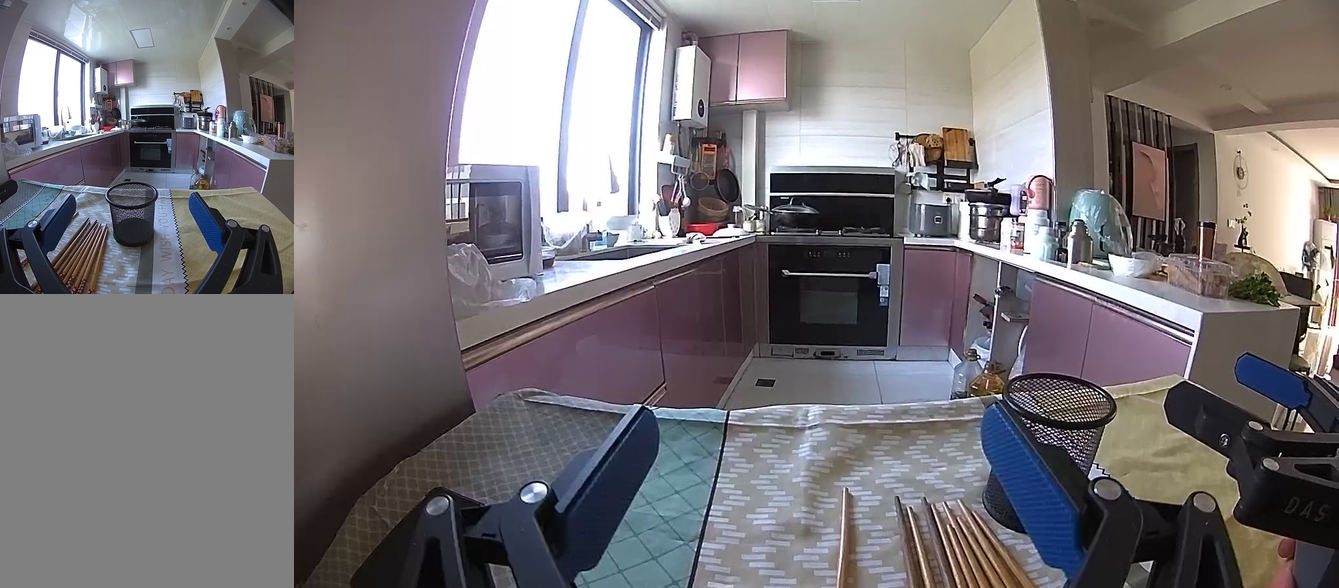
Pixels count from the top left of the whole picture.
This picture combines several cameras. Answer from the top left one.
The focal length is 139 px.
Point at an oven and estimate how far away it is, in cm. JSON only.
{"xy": [150, 149], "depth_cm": 247.4}
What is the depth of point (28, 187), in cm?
41.8
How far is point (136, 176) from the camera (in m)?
2.41
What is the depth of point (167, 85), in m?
2.60
